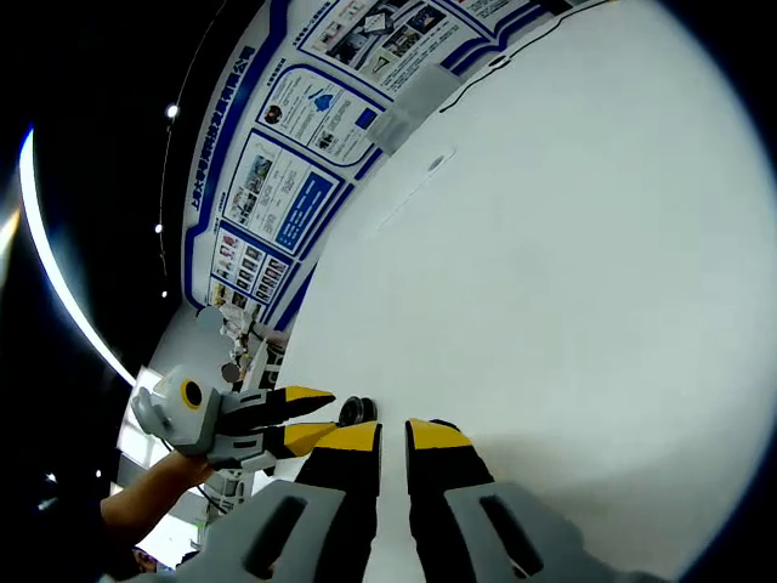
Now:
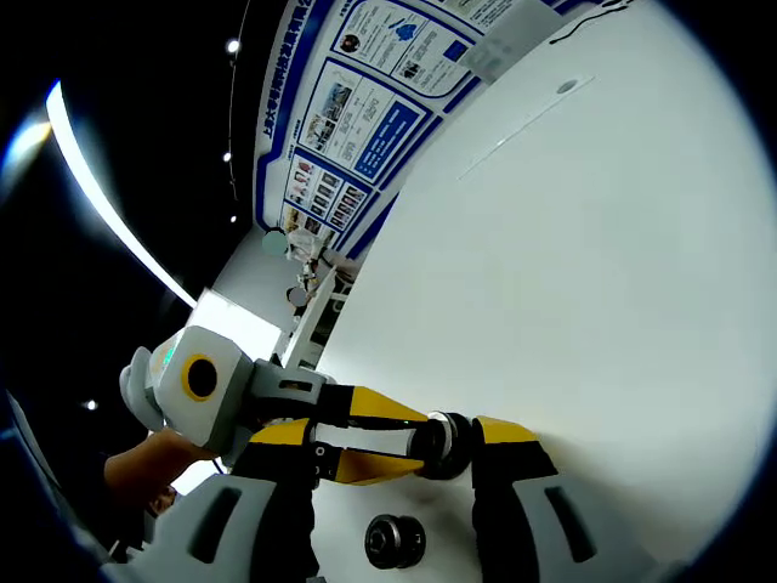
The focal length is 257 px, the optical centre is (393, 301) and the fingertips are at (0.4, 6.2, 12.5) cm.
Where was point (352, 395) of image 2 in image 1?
[285, 392]
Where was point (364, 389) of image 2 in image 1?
[293, 387]
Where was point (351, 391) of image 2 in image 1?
[284, 390]
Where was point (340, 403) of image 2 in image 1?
[279, 398]
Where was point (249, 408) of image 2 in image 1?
[221, 423]
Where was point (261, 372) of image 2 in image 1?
[226, 398]
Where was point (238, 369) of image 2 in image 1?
[212, 395]
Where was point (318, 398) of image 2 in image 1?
[266, 399]
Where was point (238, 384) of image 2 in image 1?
[214, 405]
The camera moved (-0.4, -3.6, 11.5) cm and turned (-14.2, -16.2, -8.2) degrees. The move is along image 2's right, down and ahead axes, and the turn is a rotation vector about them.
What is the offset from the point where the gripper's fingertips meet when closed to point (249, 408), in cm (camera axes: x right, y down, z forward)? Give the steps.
In image 1: (221, 423)
Lens distortion: noticeable, but triangulation still works here
Without the rotation = (221, 423) rotated by (14.2, 16.2, 8.2) degrees = (311, 326)
Disparity in y = 326 - 408 = -82 px
Pixels from centre = 326 - 301 = 25 px
Depth = (focal length * move down - pixels from centre * move ahead) / disparity = (257 * (-3.6) - 25 * 11.5) / (-82) = (-925.2 - 287.5) / (-82) = -1212.7 / (-82) = 14.8 cm
Right of the camera ~ -10.1 cm
Down from the camera ~ 7.5 cm
Offset = (right, down, depth) - fingertips = (-10.1, 7.5, 14.8) - (0.4, 6.2, 12.5) = (-10.5, 1.3, 2.3) cm
Between the fingers? no
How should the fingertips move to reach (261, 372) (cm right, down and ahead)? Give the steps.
In image 1: (226, 398)
Lens distortion: too large to triangulate
Estimated depth ~ 16.5 cm
Right of the camera ~ -9.6 cm
Down from the camera ~ 5.2 cm
Offset = (right, down, depth) - fingertips = (-9.6, 5.2, 16.5) - (0.4, 6.2, 12.5) = (-10.0, -1.0, 4.0) cm
Between the fingers? no
